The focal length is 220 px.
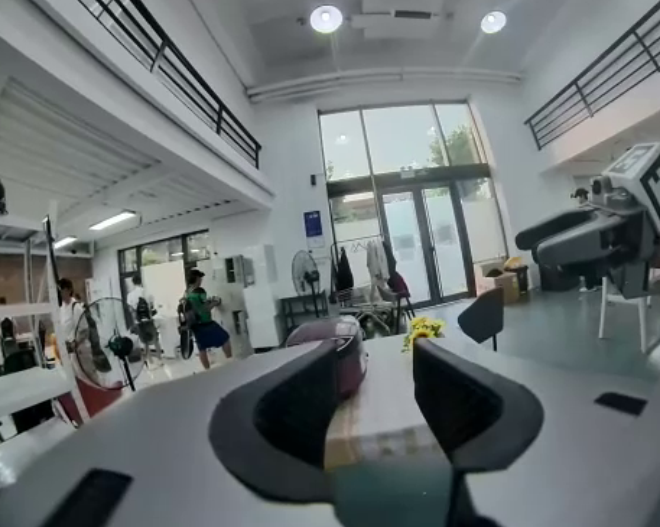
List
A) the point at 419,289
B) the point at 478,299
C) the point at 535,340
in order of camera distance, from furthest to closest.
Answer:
1. the point at 419,289
2. the point at 535,340
3. the point at 478,299

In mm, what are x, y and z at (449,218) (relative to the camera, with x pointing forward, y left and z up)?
(3858, -2379, 869)

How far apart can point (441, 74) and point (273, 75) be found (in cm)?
370.6

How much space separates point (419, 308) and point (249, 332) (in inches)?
121.73

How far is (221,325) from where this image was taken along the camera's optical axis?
3771mm

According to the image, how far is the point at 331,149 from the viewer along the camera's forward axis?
4129mm

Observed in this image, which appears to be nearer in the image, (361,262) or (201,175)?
(201,175)

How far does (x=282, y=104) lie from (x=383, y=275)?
414.1 cm

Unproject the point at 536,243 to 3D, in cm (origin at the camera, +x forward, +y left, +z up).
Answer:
(19.5, -25.1, 1.8)

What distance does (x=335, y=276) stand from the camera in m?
3.757

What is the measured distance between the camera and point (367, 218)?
4.071 meters

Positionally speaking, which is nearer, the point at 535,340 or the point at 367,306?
the point at 535,340

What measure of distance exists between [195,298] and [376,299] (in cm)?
275.5

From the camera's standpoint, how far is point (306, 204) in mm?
3964

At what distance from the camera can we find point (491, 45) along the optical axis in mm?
2405

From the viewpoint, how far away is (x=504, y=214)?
351.0cm

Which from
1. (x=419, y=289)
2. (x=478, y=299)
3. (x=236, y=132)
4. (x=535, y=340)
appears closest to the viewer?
(x=478, y=299)

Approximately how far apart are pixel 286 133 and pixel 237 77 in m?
1.520

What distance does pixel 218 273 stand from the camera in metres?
3.750

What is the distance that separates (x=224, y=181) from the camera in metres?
2.582

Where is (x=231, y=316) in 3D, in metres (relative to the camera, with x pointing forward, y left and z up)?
(3.736, 1.696, -0.931)

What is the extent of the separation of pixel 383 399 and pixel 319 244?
339.9 cm

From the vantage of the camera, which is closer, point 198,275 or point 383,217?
point 198,275
